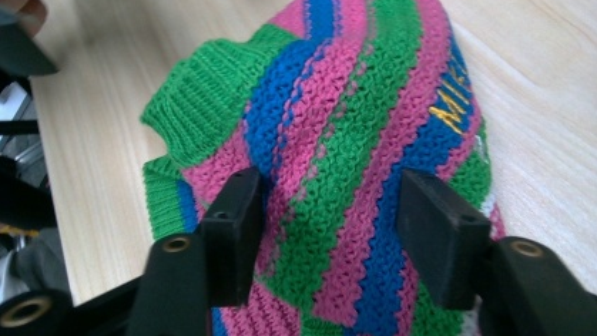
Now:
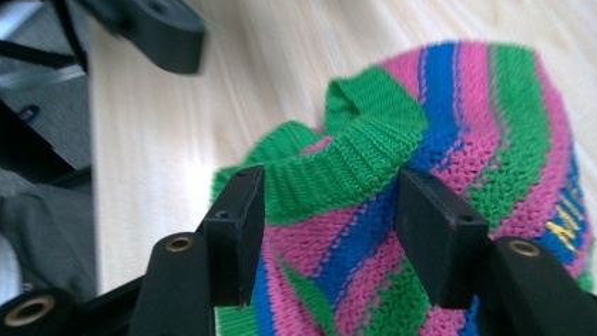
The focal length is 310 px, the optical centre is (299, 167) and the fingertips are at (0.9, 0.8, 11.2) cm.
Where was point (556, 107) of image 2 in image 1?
[430, 5]
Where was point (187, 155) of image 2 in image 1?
[126, 162]
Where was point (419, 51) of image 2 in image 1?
out of view
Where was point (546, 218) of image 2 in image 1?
[429, 103]
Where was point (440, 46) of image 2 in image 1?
out of view
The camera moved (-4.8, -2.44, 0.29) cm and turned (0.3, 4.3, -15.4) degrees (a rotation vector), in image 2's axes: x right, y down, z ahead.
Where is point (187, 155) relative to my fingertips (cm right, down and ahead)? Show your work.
Same point in image 1: (126, 162)
Lens distortion: small
With the camera's turn undone = (126, 162) rotated by (-0.3, -4.3, 15.4) degrees = (102, 112)
Shift in x = 102 - 187 = -85 px
Pixels from centre = 102 - 299 = -197 px
Depth = (focal length * move right - pixels from centre * move ahead) / shift = (310 * (-4.8) - (-197) * 0.29) / (-85) = (-1488 - (-57.13)) / (-85) = -1430.87 / (-85) = 16.8 cm
Right of the camera = (x - centre x) * depth / focal length = (187 - 299) * 16.8 / 310 = -6.1 cm
Down from the camera = (y - centre y) * depth / focal length = (155 - 167) * 16.8 / 310 = -0.7 cm
Offset = (right, down, depth) - fingertips = (-6.1, -0.7, 16.8) - (0.9, 0.8, 11.2) = (-7.0, -1.5, 5.6) cm
Between the fingers? no
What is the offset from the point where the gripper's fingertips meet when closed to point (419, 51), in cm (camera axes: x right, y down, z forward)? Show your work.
Same point in image 1: out of view, so can't triangulate
Depth by eye ≈ 14.4 cm
Right of the camera = (x - centre x) * depth / focal length = (419 - 299) * 14.4 / 310 = 5.6 cm
Down from the camera = (y - centre y) * depth / focal length = (51 - 167) * 14.4 / 310 = -5.4 cm
Offset = (right, down, depth) - fingertips = (5.6, -5.4, 14.4) - (0.9, 0.8, 11.2) = (4.7, -6.2, 3.2) cm
Between the fingers? no
